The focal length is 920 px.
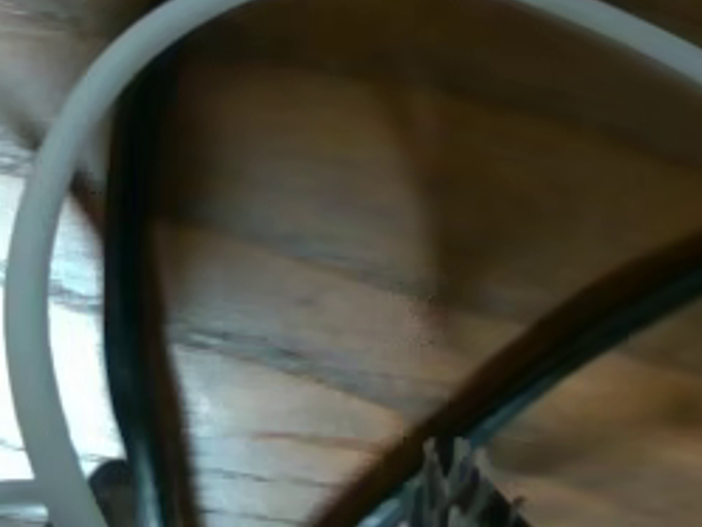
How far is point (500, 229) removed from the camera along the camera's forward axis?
0.115 meters

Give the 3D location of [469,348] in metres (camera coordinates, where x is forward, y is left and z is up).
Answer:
(0.121, -0.015, -0.011)

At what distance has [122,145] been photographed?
0.103 metres

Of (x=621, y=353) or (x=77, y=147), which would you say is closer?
(x=77, y=147)

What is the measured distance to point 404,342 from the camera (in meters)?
0.119

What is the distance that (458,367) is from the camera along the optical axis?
0.122 m

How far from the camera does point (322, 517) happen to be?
0.128 meters

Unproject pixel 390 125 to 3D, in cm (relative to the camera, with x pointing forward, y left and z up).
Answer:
(10.7, -0.4, 1.6)

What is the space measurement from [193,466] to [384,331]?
0.031m

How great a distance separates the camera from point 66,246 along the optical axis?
10.6 cm

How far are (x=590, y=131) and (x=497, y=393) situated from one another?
0.120 ft

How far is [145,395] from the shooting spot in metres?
0.116

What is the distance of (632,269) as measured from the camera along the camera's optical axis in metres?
0.120

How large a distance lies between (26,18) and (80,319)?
37mm

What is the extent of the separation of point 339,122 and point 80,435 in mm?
52

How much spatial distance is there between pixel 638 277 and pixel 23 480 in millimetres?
84

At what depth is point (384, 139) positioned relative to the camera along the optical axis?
0.107m

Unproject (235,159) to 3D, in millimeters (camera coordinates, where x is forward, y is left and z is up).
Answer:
(105, 14, 12)

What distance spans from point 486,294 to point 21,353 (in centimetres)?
5.9
